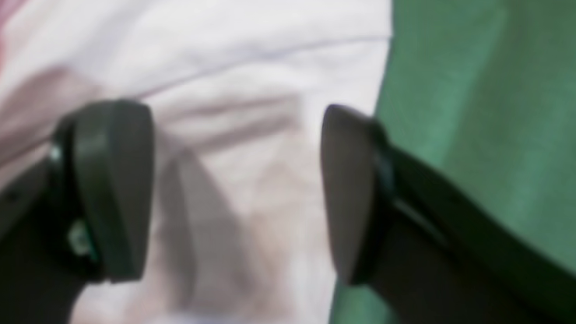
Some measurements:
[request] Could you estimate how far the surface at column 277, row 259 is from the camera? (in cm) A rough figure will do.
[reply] 13
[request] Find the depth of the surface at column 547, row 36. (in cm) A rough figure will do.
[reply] 12
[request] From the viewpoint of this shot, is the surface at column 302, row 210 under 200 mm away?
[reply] yes
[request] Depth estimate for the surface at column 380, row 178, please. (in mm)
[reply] 84
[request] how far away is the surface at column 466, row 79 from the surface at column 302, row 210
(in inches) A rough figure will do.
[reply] 2
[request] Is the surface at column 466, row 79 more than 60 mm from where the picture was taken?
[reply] yes
